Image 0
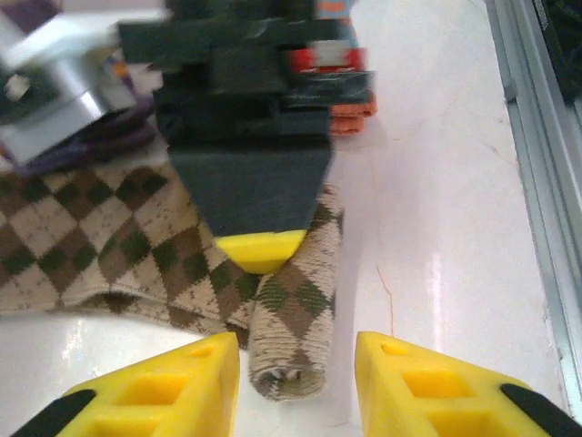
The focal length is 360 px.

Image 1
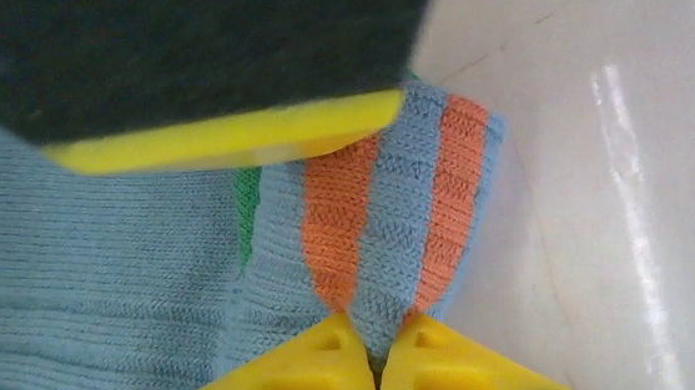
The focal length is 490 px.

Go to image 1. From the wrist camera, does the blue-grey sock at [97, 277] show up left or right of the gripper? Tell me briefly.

Left.

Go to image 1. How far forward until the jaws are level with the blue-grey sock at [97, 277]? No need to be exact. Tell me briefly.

It's 3 centimetres.

